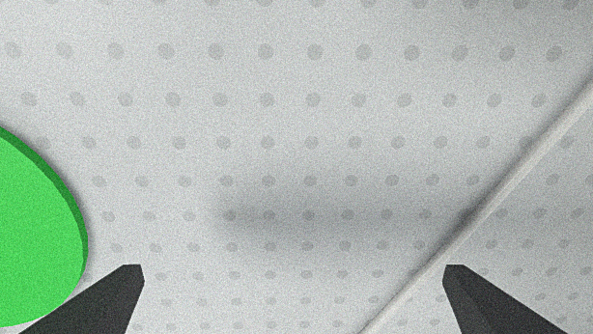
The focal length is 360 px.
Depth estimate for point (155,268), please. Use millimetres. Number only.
136
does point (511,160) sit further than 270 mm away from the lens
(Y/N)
N
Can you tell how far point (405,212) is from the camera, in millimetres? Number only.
129
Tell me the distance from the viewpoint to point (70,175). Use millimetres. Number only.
117
